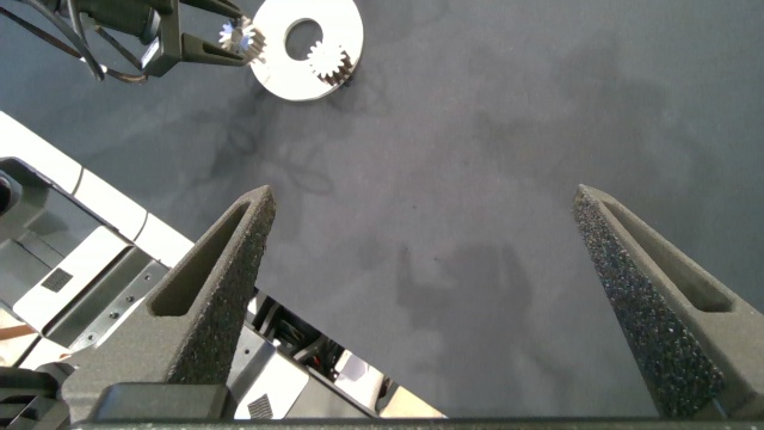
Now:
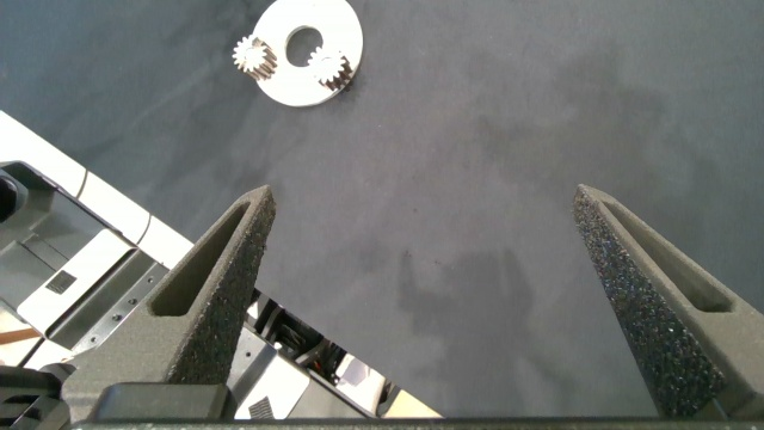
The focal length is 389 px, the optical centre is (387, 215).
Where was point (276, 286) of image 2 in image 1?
[274, 283]
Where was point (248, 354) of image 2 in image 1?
[247, 351]
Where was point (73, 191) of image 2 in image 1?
[68, 188]
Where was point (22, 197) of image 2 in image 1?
[16, 194]
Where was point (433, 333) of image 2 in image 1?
[433, 331]
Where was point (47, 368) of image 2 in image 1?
[43, 368]
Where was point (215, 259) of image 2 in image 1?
on the gripper
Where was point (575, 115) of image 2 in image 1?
[577, 110]
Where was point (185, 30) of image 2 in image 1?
[181, 24]
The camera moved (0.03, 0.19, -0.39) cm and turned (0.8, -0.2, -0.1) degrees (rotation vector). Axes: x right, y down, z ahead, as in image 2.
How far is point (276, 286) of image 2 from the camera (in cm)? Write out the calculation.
Match in image 1: (274, 283)
Lens distortion: small
Corrected for the turn = (274, 283) rotated by (-0.8, 0.2, 0.1) degrees = (275, 288)
Shift in y = 288 - 286 = 2 px, too small to triangulate
Estimated depth ≈ 43.7 cm
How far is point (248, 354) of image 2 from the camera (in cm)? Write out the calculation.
Match in image 1: (247, 351)
Lens distortion: small
Corrected for the turn = (247, 351) rotated by (-0.8, 0.2, 0.1) degrees = (248, 357)
Shift in y = 357 - 354 = 3 px, too small to triangulate
Estimated depth ≈ 43.1 cm
